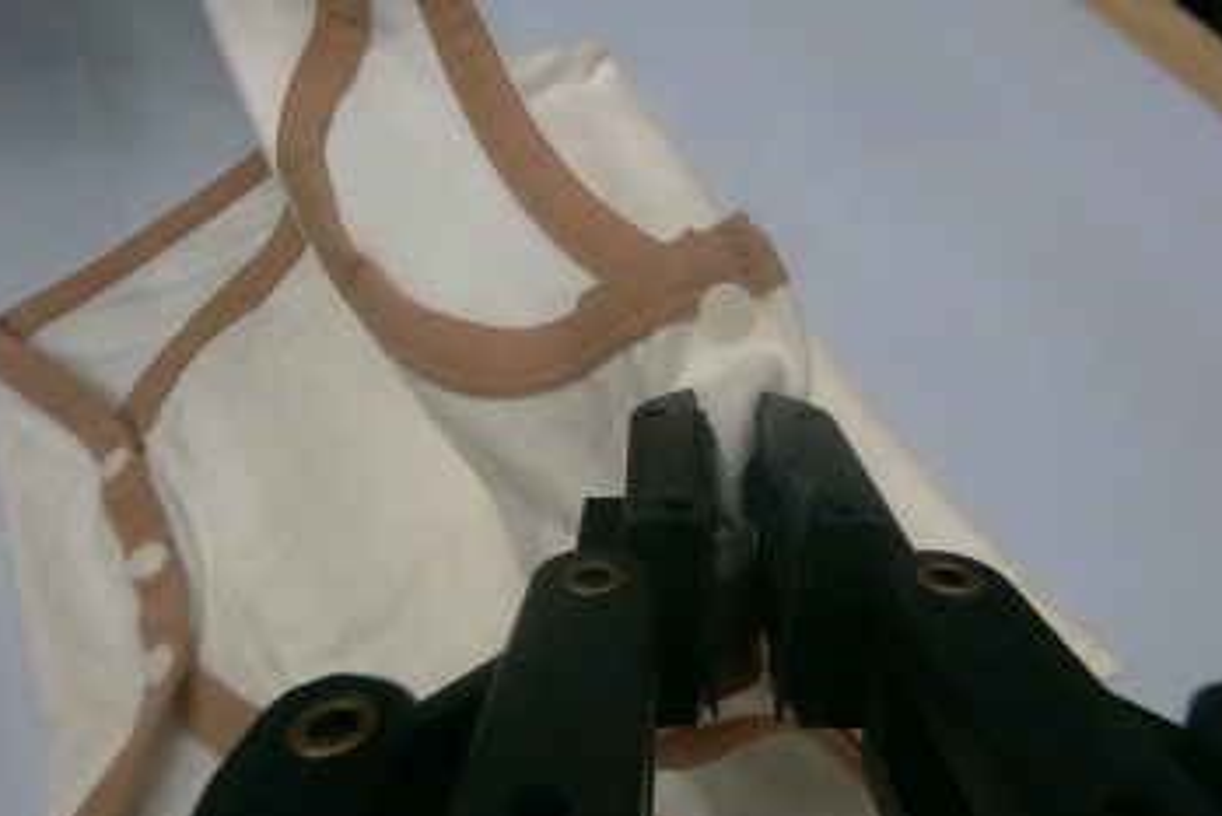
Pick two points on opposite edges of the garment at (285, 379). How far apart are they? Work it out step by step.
Real span ≈ 24.2 cm
Endpoints: (18, 583), (639, 110)
Span in the image = √((639 - 18)² + (583 - 110)²) = 781 px
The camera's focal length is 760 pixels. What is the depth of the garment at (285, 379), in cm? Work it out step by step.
Distance from the camera = focal length · real span / span in the image = 760 · 24.2 / 781 = 23.5 cm
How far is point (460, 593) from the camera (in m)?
0.191
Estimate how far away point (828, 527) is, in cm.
7.3
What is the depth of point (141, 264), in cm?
23.1
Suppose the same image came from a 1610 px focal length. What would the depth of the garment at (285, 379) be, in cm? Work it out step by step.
Distance from the camera = focal length · real span / span in the image = 1610 · 24.2 / 781 = 49.9 cm
